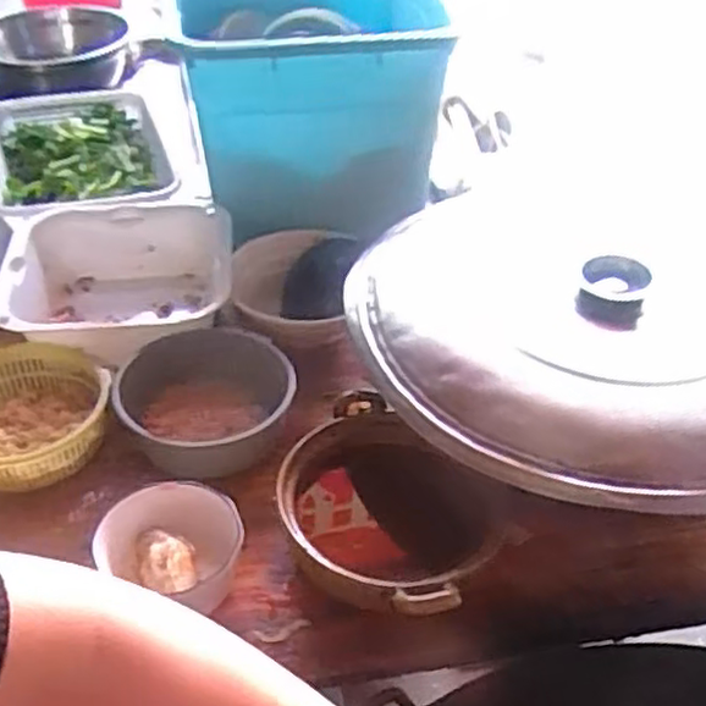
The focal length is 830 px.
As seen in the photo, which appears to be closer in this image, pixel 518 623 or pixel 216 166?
pixel 518 623

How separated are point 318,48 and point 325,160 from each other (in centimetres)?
14.6

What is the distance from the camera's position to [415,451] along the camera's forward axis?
0.708 metres

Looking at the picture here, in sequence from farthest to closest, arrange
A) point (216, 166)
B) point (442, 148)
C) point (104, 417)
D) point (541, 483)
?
point (442, 148) > point (216, 166) > point (104, 417) > point (541, 483)

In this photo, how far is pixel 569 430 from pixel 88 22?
1147 millimetres

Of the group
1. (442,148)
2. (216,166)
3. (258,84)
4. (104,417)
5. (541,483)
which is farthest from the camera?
(442,148)

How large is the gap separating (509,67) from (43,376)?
34.71 inches

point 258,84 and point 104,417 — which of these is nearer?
point 104,417

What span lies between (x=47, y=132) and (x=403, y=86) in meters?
0.504

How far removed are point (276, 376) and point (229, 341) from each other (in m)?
0.059

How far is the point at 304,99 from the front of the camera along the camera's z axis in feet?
3.006

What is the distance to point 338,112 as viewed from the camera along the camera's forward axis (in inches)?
36.96

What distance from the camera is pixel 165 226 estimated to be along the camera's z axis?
948 mm

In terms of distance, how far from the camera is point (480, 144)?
1245 mm

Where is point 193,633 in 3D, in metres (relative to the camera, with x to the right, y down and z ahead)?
(-0.064, 0.113, 0.317)

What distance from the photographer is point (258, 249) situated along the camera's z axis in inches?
35.53

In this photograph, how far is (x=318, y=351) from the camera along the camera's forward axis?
0.859m

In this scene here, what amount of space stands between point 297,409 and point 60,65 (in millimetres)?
779

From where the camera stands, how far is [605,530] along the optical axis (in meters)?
0.694

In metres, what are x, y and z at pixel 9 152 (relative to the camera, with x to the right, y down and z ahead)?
(-0.455, -0.254, 1.154)

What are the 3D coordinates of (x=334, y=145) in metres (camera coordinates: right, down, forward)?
(-0.022, -0.223, 0.985)

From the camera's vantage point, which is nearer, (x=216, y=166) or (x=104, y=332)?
(x=104, y=332)

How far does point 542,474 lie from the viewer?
58.3cm
